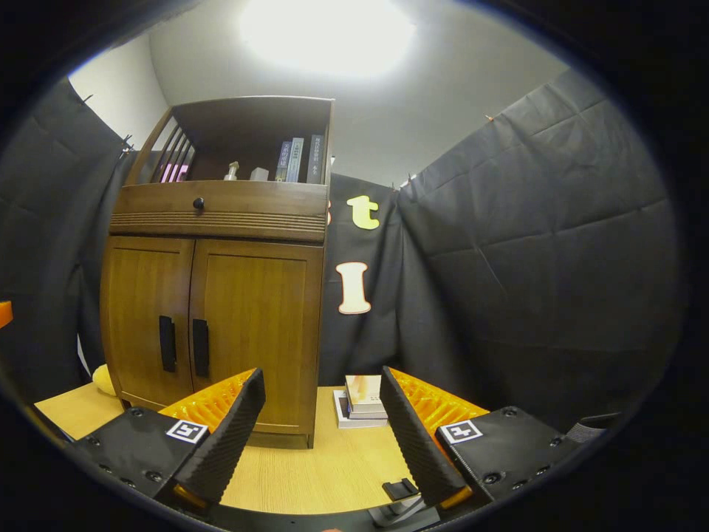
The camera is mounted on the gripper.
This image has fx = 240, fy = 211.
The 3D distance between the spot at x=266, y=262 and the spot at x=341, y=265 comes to 80 cm.
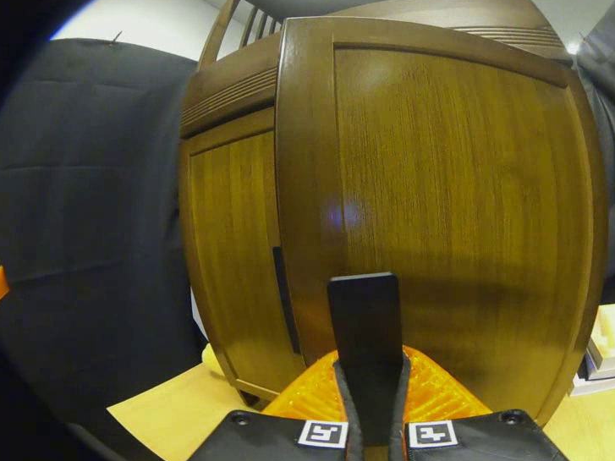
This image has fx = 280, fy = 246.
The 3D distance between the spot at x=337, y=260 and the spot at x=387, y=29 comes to 18 cm.
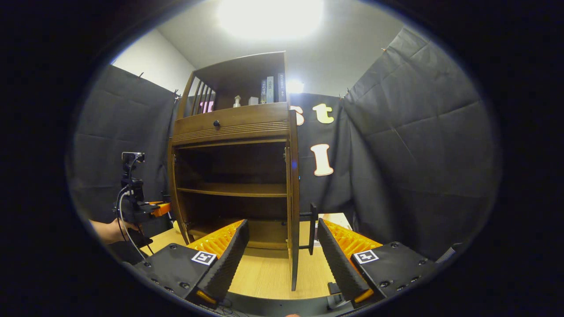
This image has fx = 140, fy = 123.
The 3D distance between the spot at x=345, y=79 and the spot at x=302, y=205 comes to 172 cm.
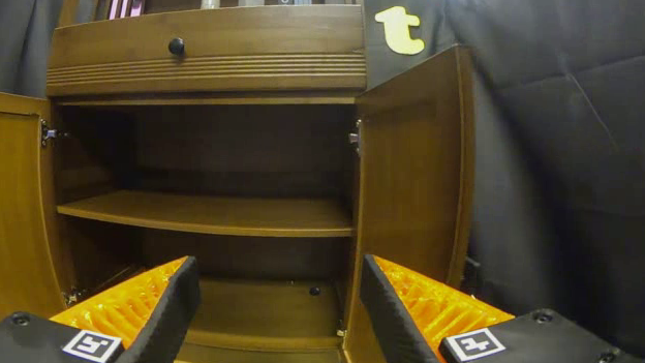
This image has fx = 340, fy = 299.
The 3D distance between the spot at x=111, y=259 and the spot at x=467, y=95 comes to 84 cm.
